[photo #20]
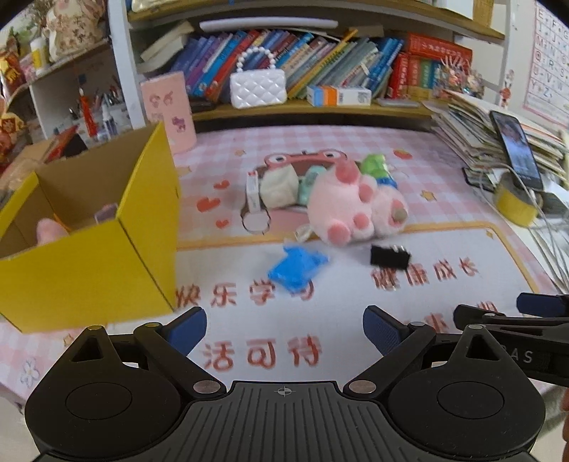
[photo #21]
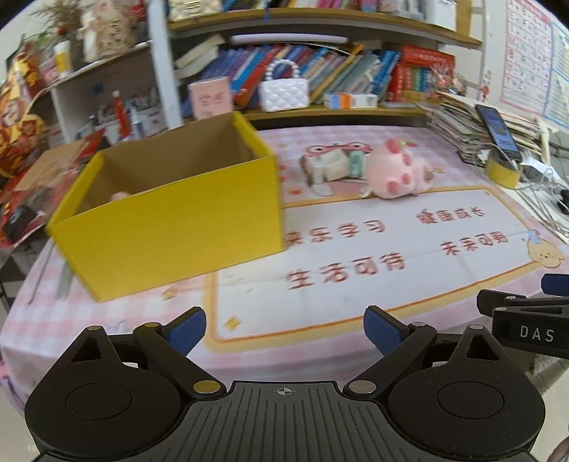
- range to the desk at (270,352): 8.5 in.
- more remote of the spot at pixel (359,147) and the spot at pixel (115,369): The spot at pixel (359,147).
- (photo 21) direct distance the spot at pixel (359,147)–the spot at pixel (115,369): 22.3 in.
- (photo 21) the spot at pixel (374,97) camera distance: 25.3 in.
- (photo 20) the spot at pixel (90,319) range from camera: 8.1 in.
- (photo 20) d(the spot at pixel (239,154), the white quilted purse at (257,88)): 7.3 in.
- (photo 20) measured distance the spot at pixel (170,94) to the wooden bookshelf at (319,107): 12.7 in.
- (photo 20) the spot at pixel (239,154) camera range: 18.0 in.
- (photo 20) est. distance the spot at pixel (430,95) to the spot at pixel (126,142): 30.2 in.
